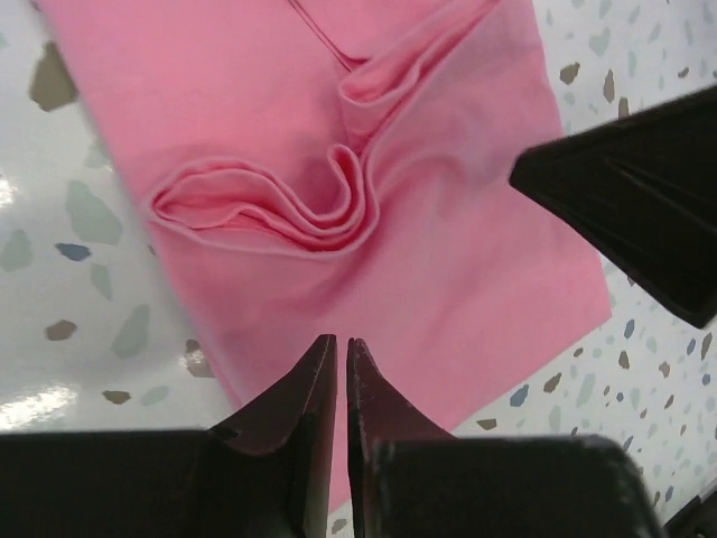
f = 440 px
how far sideways is the pink cloth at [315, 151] from the tool tip Left 0.014 meters.
Let me know the depth of the pink cloth. About 0.197 meters.
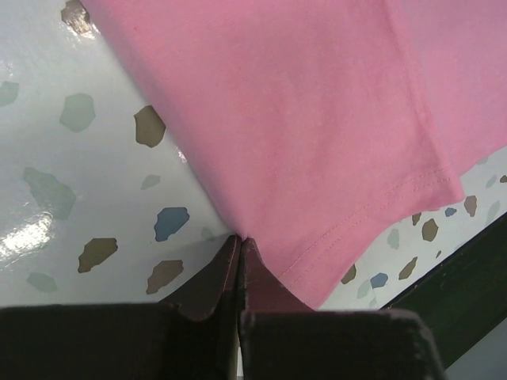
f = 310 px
how far sideways is the pink cloth at [295, 106] from the tool tip Right 0.024 meters.
Let me know the depth of the pink cloth at [295, 106]. About 0.134 meters.
